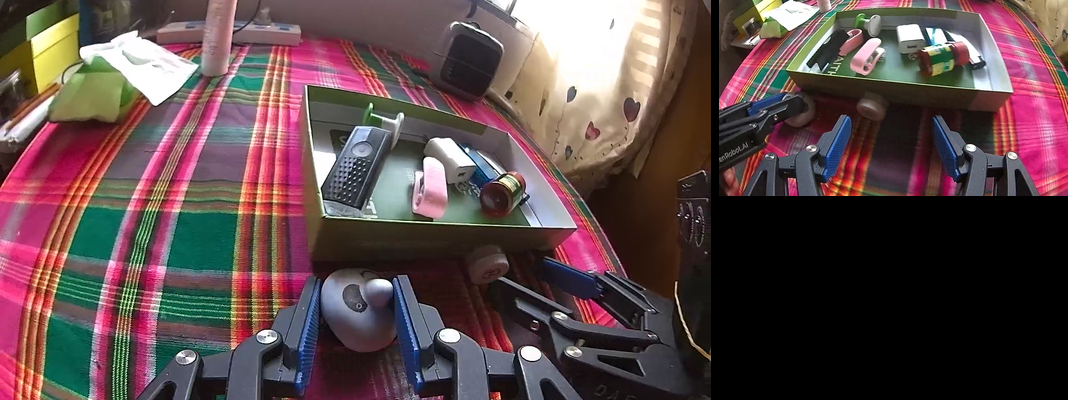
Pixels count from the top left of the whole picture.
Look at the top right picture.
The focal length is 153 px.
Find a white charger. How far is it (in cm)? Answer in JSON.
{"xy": [910, 38], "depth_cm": 18.2}
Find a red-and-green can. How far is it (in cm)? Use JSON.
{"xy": [941, 60], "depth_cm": 14.6}
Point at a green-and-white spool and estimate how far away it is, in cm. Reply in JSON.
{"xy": [869, 23], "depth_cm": 20.4}
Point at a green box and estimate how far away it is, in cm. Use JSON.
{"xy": [942, 94], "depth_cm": 12.1}
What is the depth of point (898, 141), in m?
0.127
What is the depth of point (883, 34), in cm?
23.1
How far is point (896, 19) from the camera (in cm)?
22.9
